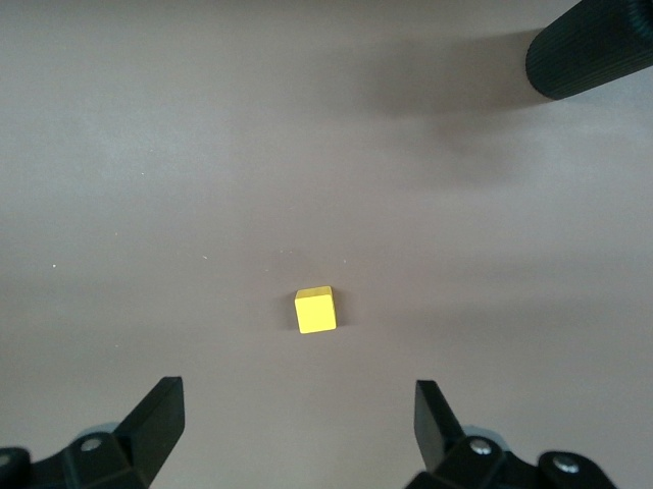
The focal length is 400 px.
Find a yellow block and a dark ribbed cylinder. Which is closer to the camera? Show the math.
Yellow block: pixel (313, 303), depth ≈ 52.6 cm
Dark ribbed cylinder: pixel (599, 43), depth ≈ 38.5 cm
Depths: 38.5 < 52.6
Answer: dark ribbed cylinder
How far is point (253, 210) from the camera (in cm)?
55.5
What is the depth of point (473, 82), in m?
0.53
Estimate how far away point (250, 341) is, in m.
0.59
